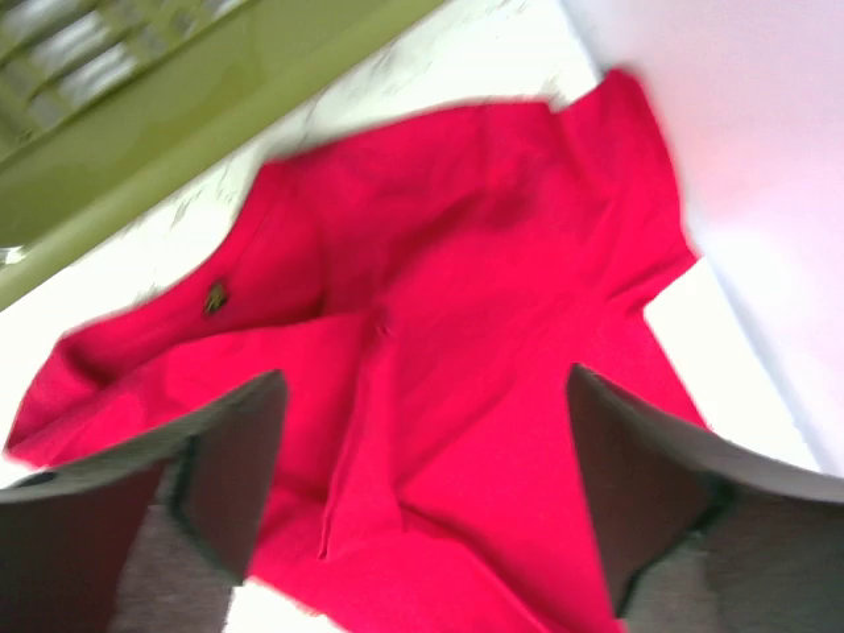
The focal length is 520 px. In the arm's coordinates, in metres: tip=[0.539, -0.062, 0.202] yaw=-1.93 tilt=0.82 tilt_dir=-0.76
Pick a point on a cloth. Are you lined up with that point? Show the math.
Cloth: at (423, 267)
Where the gripper would land if it went straight down: (313, 310)
Offset right in the picture ≈ 0.071 m
Offset up in the picture ≈ 0.025 m
Picture right, in the arm's axes = (cos(yaw), sin(yaw)) = (cos(-1.93), sin(-1.93)) = (-0.352, -0.936)
Picture up, in the arm's axes = (-sin(yaw), cos(yaw)) = (0.936, -0.352)
Move = offset right × picture right + offset up × picture up = 0.071 × (-0.352, -0.936) + 0.025 × (0.936, -0.352) = (-0.002, -0.075) m
New position = tip + move = (0.539, -0.062) + (-0.002, -0.075) = (0.537, -0.137) m
Distance to move = √((-0.002)² + (-0.075)²) = 0.075 m
Lined up (within 0.02 m)? 0.075 ≥ 0.02, so no
